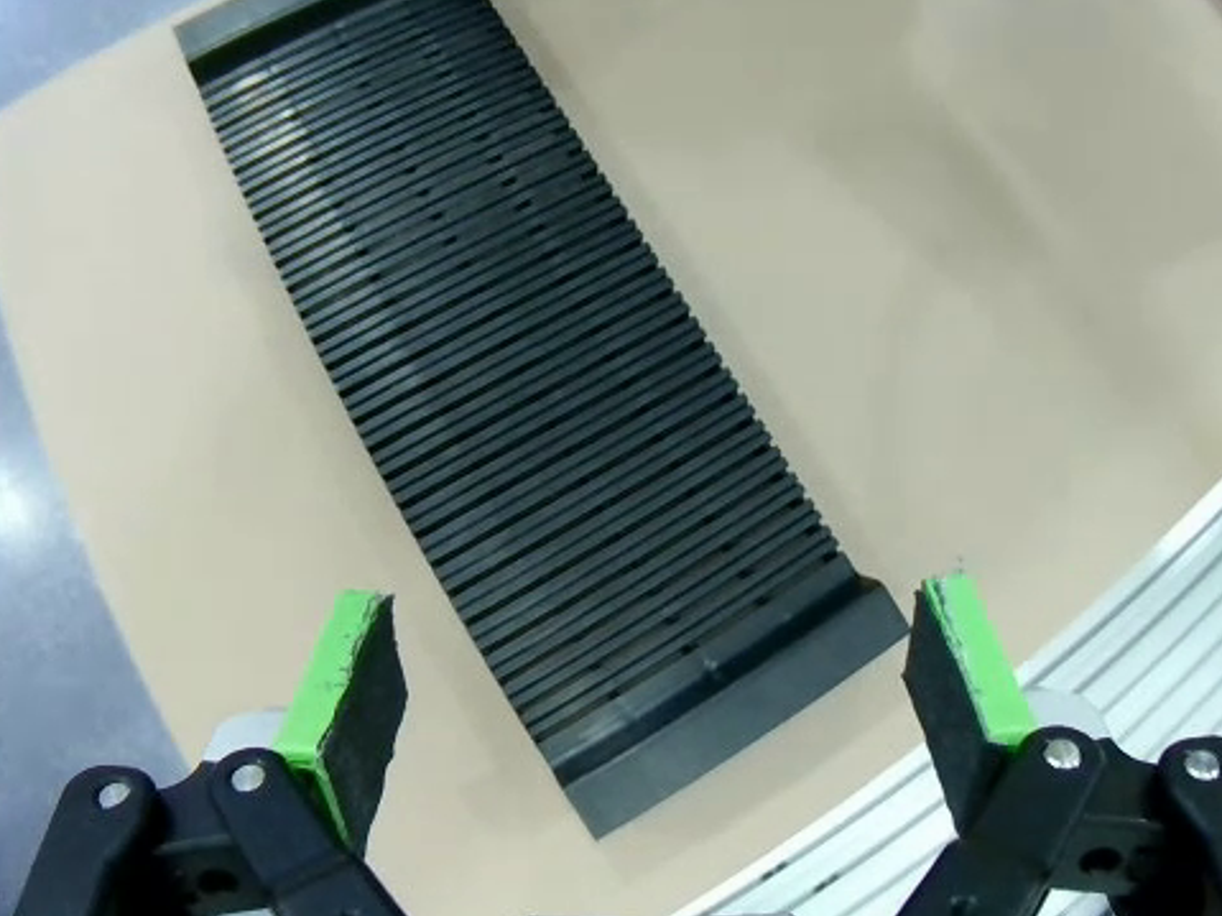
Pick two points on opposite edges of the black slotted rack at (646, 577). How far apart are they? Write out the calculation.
Physical size ≈ 17.6 cm
Edges: (368, 446), (660, 263)
Size in the image = sqrt((660 - 368)^2 + (446 - 263)^2) = 345 px
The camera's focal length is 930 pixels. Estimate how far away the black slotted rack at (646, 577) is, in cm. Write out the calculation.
Depth = focal length * physical size / size in the image = 930 * 17.6 / 345 = 47.4 cm
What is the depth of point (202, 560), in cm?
42.3
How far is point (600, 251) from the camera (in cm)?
48.1
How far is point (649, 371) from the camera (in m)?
0.465
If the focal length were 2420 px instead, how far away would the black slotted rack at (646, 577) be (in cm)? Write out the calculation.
Depth = focal length * physical size / size in the image = 2420 * 17.6 / 345 = 123.5 cm
